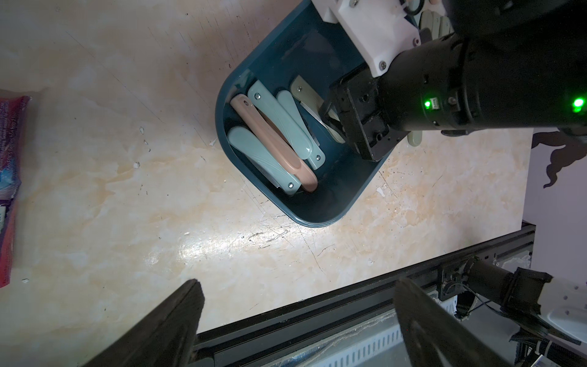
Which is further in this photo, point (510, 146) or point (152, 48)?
point (510, 146)

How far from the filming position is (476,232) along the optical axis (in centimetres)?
45.1

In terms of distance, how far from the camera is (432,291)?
400 millimetres

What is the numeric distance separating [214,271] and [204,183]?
95 millimetres

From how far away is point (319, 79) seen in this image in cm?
25.7

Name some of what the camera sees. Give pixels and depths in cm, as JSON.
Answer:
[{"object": "storage box", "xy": [317, 222], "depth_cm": 20.3}]

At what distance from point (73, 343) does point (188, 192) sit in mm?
160

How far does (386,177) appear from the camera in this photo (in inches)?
12.77

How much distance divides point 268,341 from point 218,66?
313mm

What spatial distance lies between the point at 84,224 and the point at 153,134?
95 millimetres

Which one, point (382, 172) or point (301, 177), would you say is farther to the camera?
point (382, 172)

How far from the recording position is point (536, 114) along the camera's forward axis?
0.320 ft

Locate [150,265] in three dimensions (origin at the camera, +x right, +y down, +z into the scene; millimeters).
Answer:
(-145, 81, 205)

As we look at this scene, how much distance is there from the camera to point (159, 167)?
0.199m

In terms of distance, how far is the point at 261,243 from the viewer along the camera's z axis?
0.251 meters

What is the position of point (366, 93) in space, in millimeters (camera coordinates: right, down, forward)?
(56, -62, 161)

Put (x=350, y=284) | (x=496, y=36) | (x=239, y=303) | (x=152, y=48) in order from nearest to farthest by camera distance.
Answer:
(x=496, y=36)
(x=152, y=48)
(x=239, y=303)
(x=350, y=284)

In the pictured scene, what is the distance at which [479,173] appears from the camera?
434 millimetres
